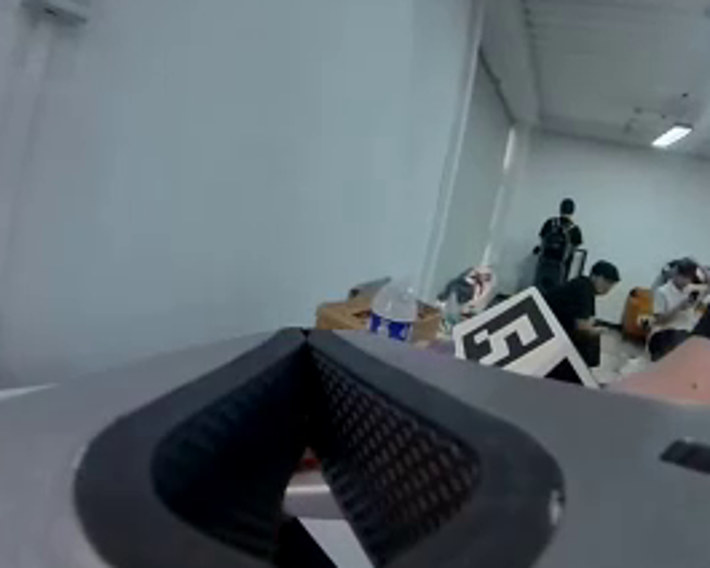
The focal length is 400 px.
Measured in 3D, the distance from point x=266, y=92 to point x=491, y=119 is 3.312 m.
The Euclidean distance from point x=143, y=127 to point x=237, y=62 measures 0.220 m.
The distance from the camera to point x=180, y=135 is 0.574 m.
